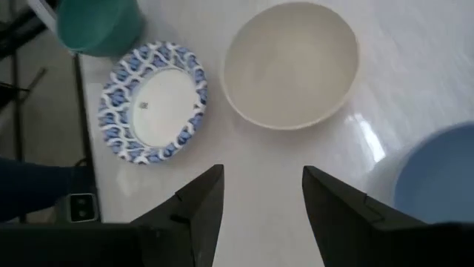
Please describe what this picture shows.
The picture shows several pieces of round dishware on a pale, glossy surface, with the dark jaws of a gripper at the lower edge.
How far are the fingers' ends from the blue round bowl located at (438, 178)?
9.2 inches.
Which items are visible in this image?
A blue-and-white patterned plate, a cream-coloured dish, a blue round dish, a teal container and two dark gripper jaws are visible.
